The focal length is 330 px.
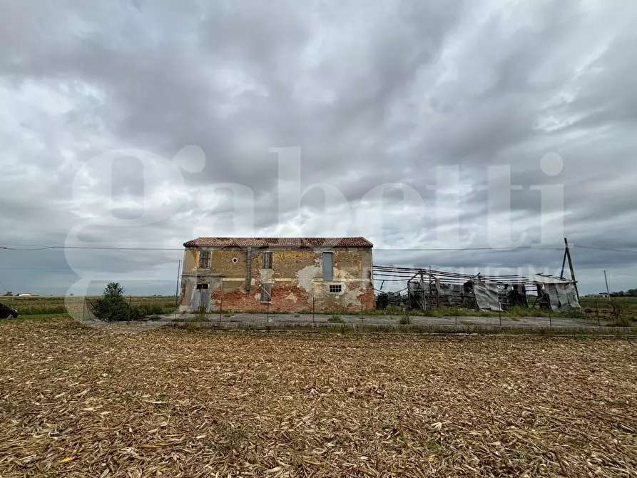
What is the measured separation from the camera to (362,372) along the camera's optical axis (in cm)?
681

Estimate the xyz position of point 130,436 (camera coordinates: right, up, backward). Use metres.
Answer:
(-2.16, -2.27, -3.83)

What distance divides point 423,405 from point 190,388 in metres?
3.82

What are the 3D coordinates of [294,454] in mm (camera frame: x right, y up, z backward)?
(-256, -2278, -3520)

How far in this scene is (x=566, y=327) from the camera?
14.4 meters

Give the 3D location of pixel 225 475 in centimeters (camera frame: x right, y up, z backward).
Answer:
(-87, -221, -312)

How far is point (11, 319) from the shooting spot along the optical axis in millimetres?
17516

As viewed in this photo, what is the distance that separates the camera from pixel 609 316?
69.2 ft

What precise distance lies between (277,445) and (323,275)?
73.6 feet

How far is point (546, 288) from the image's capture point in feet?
86.3

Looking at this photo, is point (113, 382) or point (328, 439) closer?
point (328, 439)

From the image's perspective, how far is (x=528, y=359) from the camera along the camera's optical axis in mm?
8484

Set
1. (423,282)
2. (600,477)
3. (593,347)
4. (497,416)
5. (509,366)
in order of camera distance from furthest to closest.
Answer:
(423,282) → (593,347) → (509,366) → (497,416) → (600,477)

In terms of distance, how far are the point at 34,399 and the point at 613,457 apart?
7648mm

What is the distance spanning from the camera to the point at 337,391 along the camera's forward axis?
18.4ft

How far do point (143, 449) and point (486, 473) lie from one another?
139 inches

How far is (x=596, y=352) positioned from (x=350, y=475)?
10.2m

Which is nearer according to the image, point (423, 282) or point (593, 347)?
point (593, 347)

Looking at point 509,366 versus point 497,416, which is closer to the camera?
point 497,416

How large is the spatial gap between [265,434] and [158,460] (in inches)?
45.4

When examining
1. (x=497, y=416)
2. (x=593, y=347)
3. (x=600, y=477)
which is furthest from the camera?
(x=593, y=347)

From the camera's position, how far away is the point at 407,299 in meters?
27.0

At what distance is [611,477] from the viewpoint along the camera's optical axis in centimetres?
321
